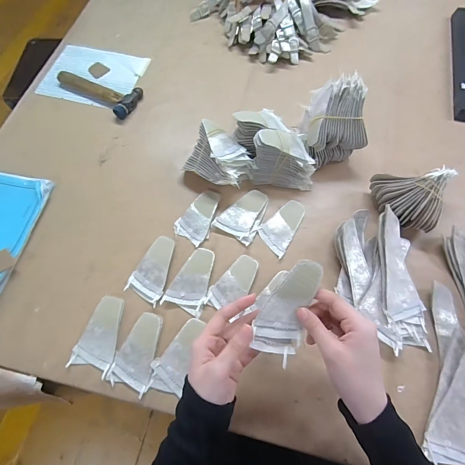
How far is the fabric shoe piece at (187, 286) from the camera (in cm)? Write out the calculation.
Endpoints: (202, 248), (180, 308)
True size ≈ 9.9 cm
Size in the image = √((202 − 180)² + (308 − 248)²) = 64 px
Focal length ≈ 300 px
Distance from the camera = focal length × true size / size in the image = 300 × 9.9 / 64 = 46.4 cm
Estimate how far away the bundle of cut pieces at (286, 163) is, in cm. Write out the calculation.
Endpoints: (252, 164), (315, 163)
True size ≈ 10.6 cm
Size in the image = √((315 − 252)² + (164 − 163)²) = 63 px
Distance from the camera = focal length × true size / size in the image = 300 × 10.6 / 63 = 50.5 cm
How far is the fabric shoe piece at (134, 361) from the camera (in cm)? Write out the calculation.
Endpoints: (155, 314), (125, 384)
True size ≈ 10.8 cm
Size in the image = √((155 − 125)² + (384 − 314)²) = 76 px
Distance from the camera = focal length × true size / size in the image = 300 × 10.8 / 76 = 42.6 cm
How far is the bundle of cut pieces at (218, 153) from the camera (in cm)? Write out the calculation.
Endpoints: (194, 145), (251, 168)
True size ≈ 10.4 cm
Size in the image = √((251 − 194)² + (168 − 145)²) = 61 px
Distance from the camera = focal length × true size / size in the image = 300 × 10.4 / 61 = 51.1 cm
